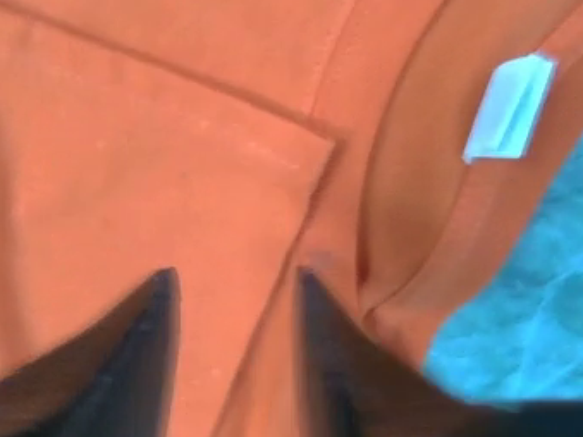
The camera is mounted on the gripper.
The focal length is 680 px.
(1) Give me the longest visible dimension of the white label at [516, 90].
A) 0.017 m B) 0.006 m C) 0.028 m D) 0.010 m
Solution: C)
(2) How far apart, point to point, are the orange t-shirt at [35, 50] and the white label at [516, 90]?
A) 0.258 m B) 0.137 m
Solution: B)
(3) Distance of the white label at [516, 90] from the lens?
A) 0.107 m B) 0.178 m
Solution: B)
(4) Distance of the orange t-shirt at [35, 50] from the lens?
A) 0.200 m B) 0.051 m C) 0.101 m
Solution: A)
